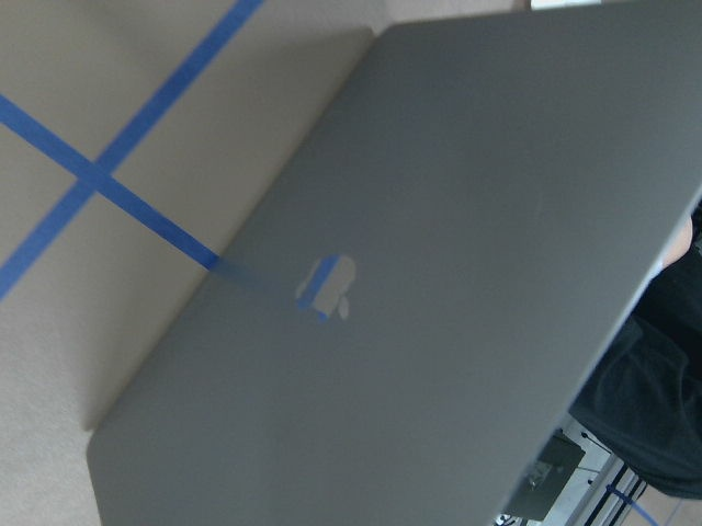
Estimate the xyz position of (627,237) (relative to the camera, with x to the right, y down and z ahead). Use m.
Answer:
(0.075, -0.008, 0.138)

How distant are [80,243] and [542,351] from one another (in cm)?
21.9

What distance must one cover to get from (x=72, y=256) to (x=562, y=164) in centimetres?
22.4

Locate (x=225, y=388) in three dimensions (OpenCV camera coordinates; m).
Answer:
(-0.055, 0.054, 0.223)

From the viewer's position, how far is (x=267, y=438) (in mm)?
189

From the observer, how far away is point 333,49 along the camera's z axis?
0.294 metres

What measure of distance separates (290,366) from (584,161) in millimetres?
129

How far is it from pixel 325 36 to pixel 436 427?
230mm

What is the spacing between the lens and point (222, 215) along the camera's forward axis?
0.286 m

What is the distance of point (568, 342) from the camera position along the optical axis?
13.4 centimetres

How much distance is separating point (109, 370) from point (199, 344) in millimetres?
60

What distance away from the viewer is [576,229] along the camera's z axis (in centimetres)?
15.0

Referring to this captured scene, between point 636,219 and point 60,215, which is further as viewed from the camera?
point 60,215

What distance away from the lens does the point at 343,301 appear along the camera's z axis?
0.656ft

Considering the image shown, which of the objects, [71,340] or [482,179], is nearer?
[482,179]

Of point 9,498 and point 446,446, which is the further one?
point 9,498

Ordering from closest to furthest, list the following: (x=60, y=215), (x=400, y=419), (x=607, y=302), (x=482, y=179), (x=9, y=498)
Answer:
(x=607, y=302), (x=400, y=419), (x=482, y=179), (x=60, y=215), (x=9, y=498)

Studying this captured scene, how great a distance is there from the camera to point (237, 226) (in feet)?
0.962

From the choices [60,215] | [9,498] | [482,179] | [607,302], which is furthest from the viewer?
[9,498]

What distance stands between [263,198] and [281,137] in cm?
3.6

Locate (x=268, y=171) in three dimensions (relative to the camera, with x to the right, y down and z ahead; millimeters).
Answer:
(-48, -54, 294)

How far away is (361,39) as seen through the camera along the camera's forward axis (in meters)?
0.301

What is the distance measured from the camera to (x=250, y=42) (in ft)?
0.876
